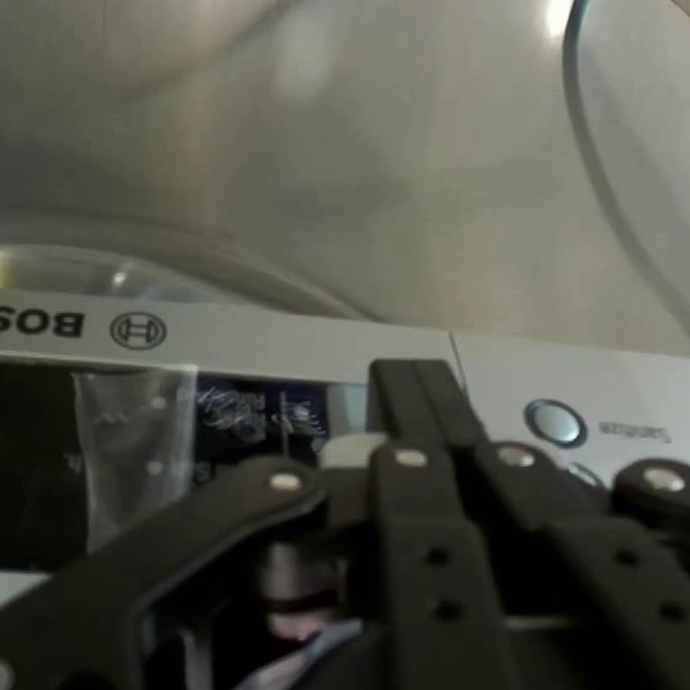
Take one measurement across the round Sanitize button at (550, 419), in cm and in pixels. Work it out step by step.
Physical size ≈ 1.3 cm
Endpoints: (525, 407), (585, 437)
Size in pixels = sqrt((585 - 525)^2 + (437 - 407)^2) = 67 px
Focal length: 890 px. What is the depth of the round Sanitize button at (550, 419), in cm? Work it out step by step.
Distance from the camera = focal length * physical size / size in pixels = 890 * 1.3 / 67 = 17.3 cm
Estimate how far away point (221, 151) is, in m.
0.298
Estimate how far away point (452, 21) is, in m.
0.429
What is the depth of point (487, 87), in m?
0.369
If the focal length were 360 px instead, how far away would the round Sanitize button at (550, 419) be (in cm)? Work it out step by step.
Distance from the camera = focal length * physical size / size in pixels = 360 * 1.3 / 67 = 7.0 cm
